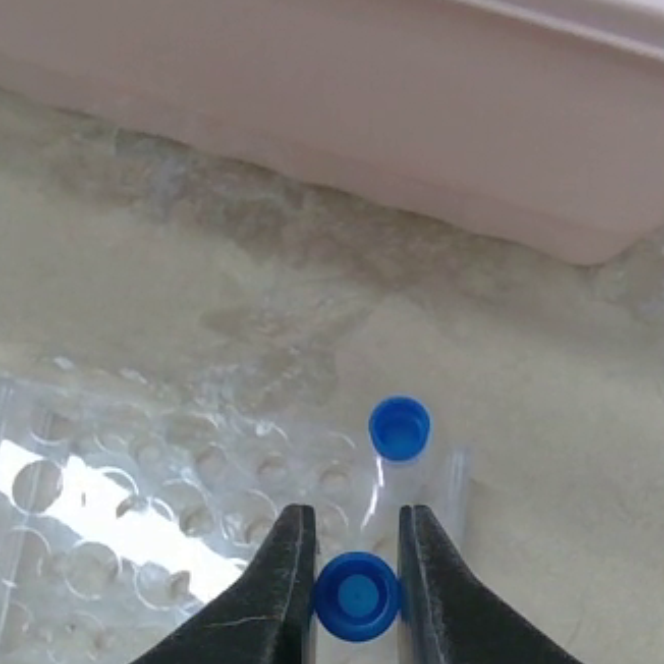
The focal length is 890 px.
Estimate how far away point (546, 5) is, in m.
0.151
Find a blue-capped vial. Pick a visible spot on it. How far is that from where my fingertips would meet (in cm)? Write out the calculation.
Where the fingertips would meet: pixel (359, 524), depth ≈ 15.0 cm
Blue-capped vial: pixel (359, 595), depth ≈ 13.1 cm
Forward = object depth - fingertip depth = 13.1 - 15.0 = -1.9 cm
Right of the fingertips ≈ 0.0 cm
Down from the fingertips ≈ 0.9 cm
Distance = sqrt(forward^2 + right^2 + down^2) = sqrt((-1.9)^2 + 0.0^2 + 0.9^2) = 2.1 cm
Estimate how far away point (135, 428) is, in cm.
27.2
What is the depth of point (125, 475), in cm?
26.9
